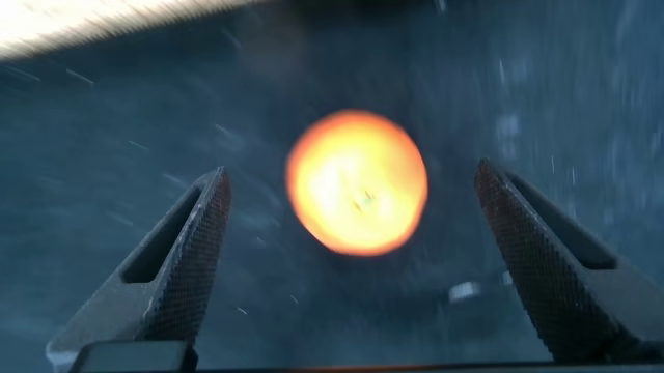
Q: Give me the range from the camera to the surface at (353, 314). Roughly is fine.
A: approx. 25 centimetres
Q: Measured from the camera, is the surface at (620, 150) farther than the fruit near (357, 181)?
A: yes
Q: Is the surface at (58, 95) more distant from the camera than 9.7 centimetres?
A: yes
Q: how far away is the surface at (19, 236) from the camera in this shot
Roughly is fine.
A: approx. 21 centimetres
